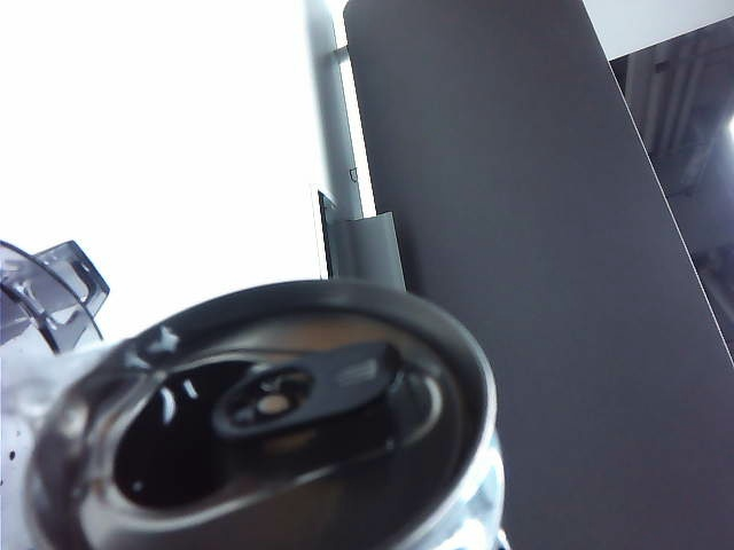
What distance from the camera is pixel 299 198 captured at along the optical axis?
52.1 centimetres

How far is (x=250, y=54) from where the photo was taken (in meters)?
0.506

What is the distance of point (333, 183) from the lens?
24.77 inches

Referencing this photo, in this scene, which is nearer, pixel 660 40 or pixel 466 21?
pixel 466 21

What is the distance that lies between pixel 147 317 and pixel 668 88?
5302 millimetres

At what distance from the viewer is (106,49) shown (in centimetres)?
30.9

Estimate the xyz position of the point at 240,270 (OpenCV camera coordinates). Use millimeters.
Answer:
(-97, -2, 379)

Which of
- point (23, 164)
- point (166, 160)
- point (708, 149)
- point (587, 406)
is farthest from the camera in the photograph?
point (708, 149)

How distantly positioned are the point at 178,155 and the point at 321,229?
217mm

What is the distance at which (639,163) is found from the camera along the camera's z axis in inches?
21.83

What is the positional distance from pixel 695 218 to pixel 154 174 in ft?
18.225

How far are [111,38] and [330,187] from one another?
32.0cm

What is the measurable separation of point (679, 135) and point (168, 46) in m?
5.559

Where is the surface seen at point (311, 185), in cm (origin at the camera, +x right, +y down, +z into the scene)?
(-6.7, -9.6, 56.2)

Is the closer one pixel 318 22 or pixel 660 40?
pixel 318 22

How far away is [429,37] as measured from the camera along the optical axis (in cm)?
72.0

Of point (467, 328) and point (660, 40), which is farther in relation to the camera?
point (660, 40)

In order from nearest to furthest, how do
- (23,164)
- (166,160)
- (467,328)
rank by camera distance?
(23,164) → (166,160) → (467,328)

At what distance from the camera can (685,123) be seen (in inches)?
186.01

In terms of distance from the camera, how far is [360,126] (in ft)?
2.383

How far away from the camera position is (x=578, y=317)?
0.531m

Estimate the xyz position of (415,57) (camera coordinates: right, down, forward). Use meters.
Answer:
(0.058, -0.296, 0.719)

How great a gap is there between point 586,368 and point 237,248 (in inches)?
13.88
